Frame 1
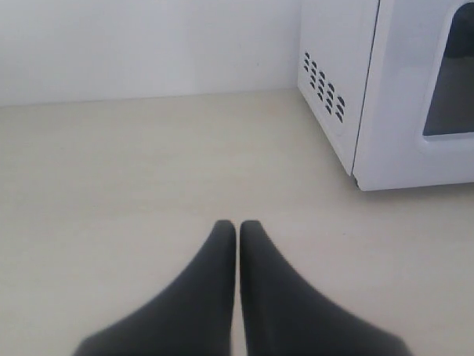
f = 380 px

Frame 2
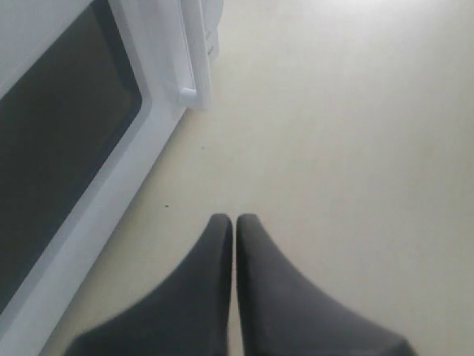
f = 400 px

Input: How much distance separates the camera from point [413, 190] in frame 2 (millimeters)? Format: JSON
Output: {"answer_mm": 386}
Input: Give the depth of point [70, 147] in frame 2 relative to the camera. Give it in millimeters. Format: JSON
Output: {"answer_mm": 289}
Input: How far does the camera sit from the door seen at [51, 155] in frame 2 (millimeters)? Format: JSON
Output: {"answer_mm": 273}
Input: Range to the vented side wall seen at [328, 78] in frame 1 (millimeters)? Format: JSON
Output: {"answer_mm": 467}
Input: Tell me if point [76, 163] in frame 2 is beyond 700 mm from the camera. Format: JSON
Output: {"answer": false}
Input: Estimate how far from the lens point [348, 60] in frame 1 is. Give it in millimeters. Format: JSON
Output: {"answer_mm": 393}
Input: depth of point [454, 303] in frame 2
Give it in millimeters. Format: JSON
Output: {"answer_mm": 332}
